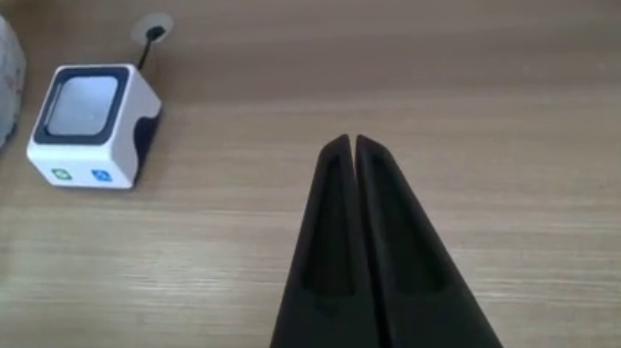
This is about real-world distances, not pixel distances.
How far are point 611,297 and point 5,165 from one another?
0.588 m

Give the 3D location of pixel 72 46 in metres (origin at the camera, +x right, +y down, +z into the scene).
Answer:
(-0.301, -0.162, 0.601)

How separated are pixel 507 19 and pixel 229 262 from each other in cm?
38.9

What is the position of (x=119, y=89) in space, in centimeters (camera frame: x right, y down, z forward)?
(-18.5, -8.2, 46.1)

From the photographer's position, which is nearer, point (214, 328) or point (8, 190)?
point (214, 328)

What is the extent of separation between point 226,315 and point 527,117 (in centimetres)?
32.8

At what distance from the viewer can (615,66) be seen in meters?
0.468

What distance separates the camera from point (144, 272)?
41.8 cm

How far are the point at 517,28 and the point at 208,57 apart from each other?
1.125 ft

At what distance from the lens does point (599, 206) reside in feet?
1.315

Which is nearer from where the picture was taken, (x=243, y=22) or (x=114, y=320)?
(x=114, y=320)

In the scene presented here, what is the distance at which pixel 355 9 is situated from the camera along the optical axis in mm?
561

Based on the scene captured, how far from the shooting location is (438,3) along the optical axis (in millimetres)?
545

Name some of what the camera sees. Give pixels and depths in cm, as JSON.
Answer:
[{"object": "scanner", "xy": [93, 127], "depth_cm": 44.3}]

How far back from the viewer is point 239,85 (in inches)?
20.53

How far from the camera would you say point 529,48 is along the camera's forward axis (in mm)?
491

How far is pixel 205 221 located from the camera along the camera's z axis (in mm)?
436
